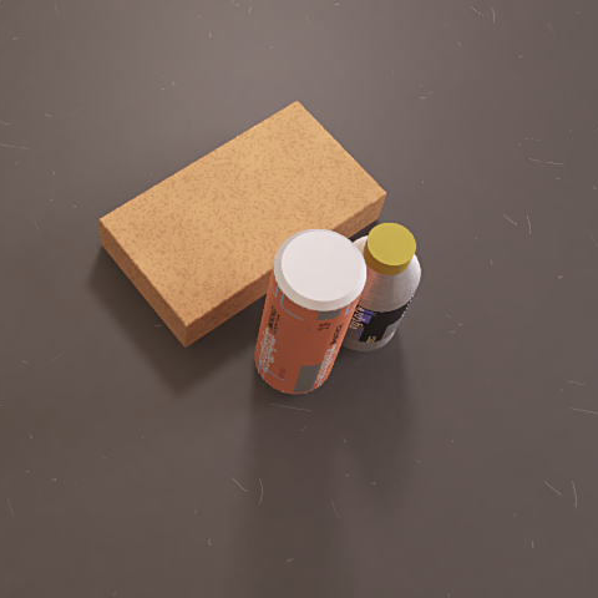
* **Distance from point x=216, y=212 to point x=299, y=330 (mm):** 144 mm
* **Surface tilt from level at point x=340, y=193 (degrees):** 0 deg
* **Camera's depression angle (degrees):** 62 deg
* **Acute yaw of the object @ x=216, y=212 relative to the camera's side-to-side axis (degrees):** 40 deg
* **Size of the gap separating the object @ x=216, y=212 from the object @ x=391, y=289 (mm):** 29 mm
